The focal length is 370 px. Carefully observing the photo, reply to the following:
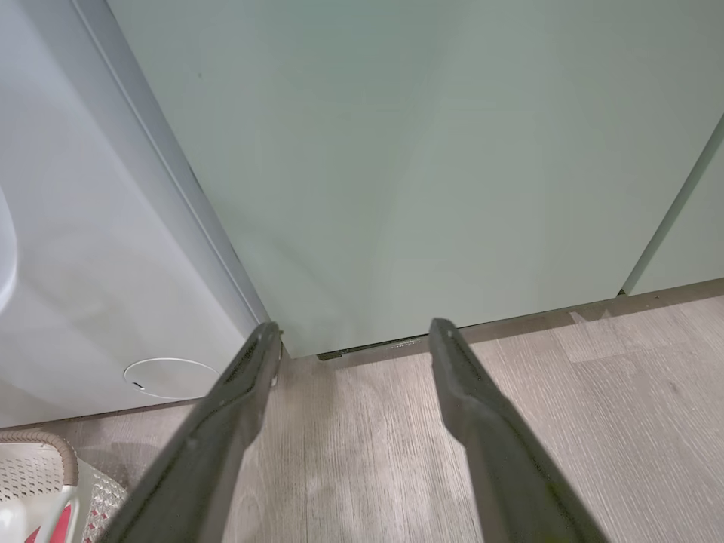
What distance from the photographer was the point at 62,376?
41.2 centimetres

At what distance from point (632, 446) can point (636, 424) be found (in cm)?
3.0

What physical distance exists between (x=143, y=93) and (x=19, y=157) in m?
0.09

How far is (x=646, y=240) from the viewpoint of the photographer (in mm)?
389

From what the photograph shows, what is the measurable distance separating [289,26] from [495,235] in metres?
0.24

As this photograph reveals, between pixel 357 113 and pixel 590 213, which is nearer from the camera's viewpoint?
pixel 357 113

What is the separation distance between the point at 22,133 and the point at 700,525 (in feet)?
2.22

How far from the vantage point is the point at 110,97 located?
212 mm

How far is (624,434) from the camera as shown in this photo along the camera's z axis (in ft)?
1.44

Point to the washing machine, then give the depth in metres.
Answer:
(57, 265), 0.285 metres

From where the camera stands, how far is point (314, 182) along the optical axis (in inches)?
10.69

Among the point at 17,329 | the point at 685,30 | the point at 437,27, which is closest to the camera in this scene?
the point at 437,27

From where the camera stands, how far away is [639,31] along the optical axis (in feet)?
0.75

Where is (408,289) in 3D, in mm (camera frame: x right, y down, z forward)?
(48, 20, 386)

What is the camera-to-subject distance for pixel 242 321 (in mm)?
396

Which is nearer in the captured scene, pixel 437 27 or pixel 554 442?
pixel 437 27

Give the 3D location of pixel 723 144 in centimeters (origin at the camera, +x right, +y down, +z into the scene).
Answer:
(30.8, -10.8, 30.6)

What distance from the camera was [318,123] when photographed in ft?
0.79
